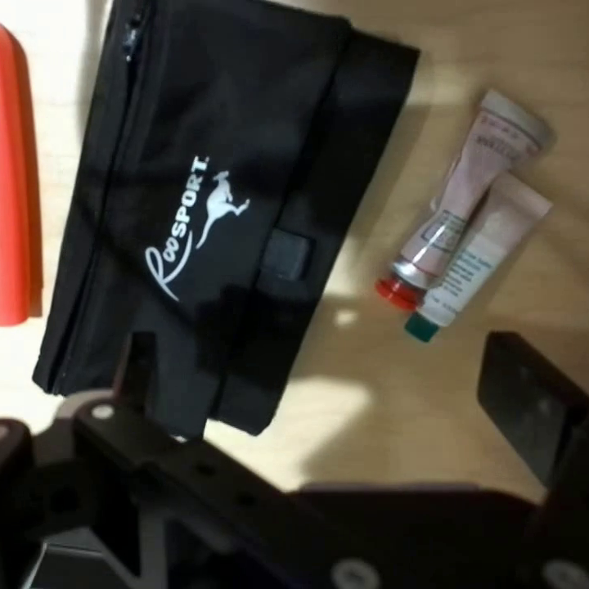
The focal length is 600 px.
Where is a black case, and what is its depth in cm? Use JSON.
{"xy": [252, 95], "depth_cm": 20.2}
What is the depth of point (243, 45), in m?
0.195
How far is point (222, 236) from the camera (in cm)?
22.7
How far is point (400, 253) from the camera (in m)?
0.230
